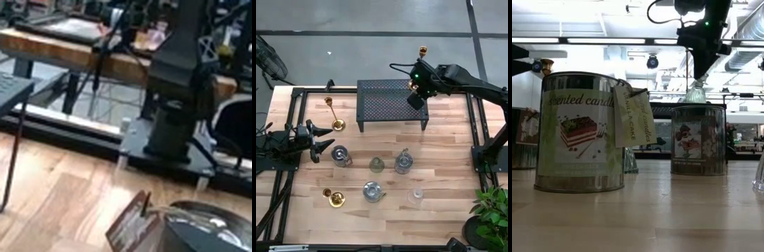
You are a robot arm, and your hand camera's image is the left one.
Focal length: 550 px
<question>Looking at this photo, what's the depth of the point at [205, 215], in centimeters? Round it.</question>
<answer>~42 centimeters</answer>
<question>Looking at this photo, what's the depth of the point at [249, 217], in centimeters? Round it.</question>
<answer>~71 centimeters</answer>
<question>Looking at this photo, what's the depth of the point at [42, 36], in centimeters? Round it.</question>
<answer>~186 centimeters</answer>
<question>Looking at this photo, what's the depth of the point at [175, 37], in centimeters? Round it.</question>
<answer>~73 centimeters</answer>
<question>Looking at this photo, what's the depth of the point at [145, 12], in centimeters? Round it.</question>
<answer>~197 centimeters</answer>
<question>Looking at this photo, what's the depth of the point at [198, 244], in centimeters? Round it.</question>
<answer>~10 centimeters</answer>
